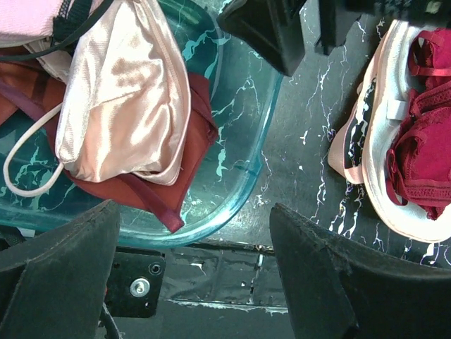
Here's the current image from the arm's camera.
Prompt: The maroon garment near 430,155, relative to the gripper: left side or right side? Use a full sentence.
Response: Horizontally, the maroon garment near 430,155 is offset from the gripper to the right.

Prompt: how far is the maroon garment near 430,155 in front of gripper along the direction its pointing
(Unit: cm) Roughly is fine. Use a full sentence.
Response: The forward distance from the fingertips along the tool axis to the maroon garment near 430,155 is 16 cm.

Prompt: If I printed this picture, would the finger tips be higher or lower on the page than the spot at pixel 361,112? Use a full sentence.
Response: The finger tips are lower in the picture.

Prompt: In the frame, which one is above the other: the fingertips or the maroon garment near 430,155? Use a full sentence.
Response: In the frame, the maroon garment near 430,155 is above the fingertips.

